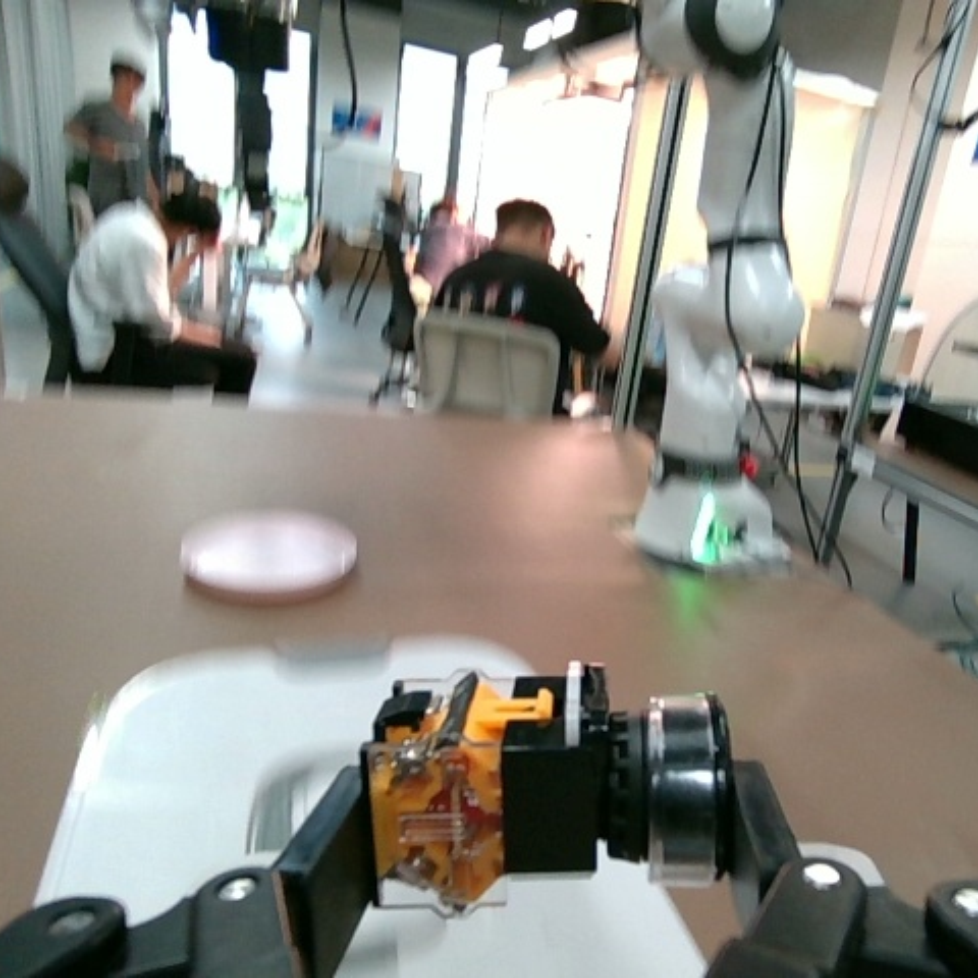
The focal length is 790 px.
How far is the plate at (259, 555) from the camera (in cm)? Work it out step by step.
Actual size ≈ 18.6 cm
Opposite edges: (182, 556), (355, 556)
Size in pixels = 355 - 182 = 173 px
Depth = focal length · actual size / size in pixels = 790 · 18.6 / 173 = 84.9 cm
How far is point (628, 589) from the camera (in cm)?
100.8
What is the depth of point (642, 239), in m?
1.797
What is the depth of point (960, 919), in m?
0.100
